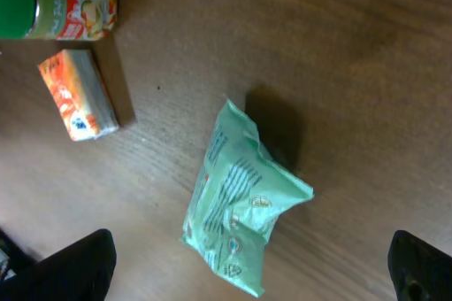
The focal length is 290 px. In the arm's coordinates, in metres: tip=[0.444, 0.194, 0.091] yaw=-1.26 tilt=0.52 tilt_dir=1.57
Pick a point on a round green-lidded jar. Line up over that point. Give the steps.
Round green-lidded jar: at (18, 10)
Where the gripper would land: (307, 180)
Error right in the picture: about -0.173 m
Error up in the picture: about 0.088 m
Picture right, in the arm's axes = (cos(yaw), sin(yaw)) = (cos(-1.26), sin(-1.26)) = (0.306, -0.952)
Picture up, in the arm's axes = (-sin(yaw), cos(yaw)) = (0.952, 0.306)
Move = error right * picture right + error up * picture up = -0.173 * (0.306, -0.952) + 0.088 * (0.952, 0.306) = (0.031, 0.192) m
Target = tip + move = (0.444, 0.194) + (0.031, 0.192) = (0.475, 0.386) m
Length of the move = sqrt(0.031^2 + 0.192^2) = 0.194 m
Already lined up (within 0.02 m)? 0.194 >= 0.02, so no
